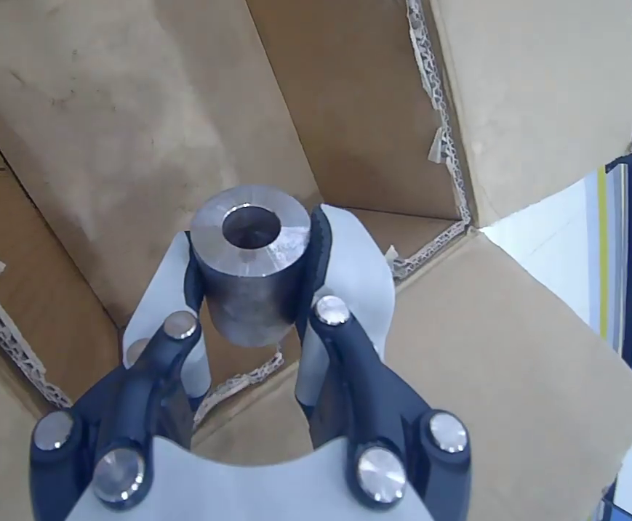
Q: From the camera's point of view, which is nearer: the spot at column 438, row 75 or the grey metal cylinder at column 252, row 271?
a. the grey metal cylinder at column 252, row 271
b. the spot at column 438, row 75
A: a. the grey metal cylinder at column 252, row 271
Q: what's the gap in depth from the spot at column 517, row 22 to the spot at column 530, row 211
a. 0.793 metres
b. 2.779 metres
c. 5.202 metres
d. 1.484 metres
A: d. 1.484 metres
Q: How much distance separates the camera from the spot at column 207, row 442?
a. 0.348 metres
b. 0.159 metres
A: b. 0.159 metres
Q: Depth comparison between the spot at column 15, row 389 and the spot at column 554, row 218: which is farther?
a. the spot at column 15, row 389
b. the spot at column 554, row 218
A: b. the spot at column 554, row 218
Q: From the camera, how far is the spot at column 604, row 68?
a. 0.103 metres
b. 0.216 metres
A: b. 0.216 metres
Q: How far apart, point to point, are the spot at column 604, row 68 and the grey metal cylinder at column 252, row 271?
a. 0.256 metres
b. 1.612 metres
c. 0.873 metres
d. 0.472 metres
A: a. 0.256 metres
